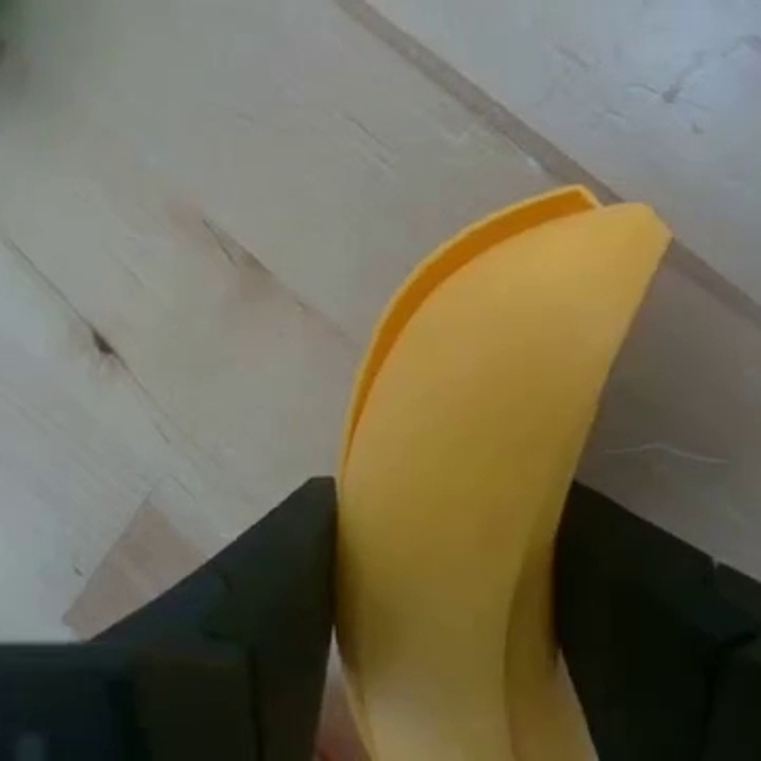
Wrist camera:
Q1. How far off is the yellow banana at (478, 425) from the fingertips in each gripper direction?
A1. 0.2 cm to the right, 2.2 cm up, 2.0 cm back.

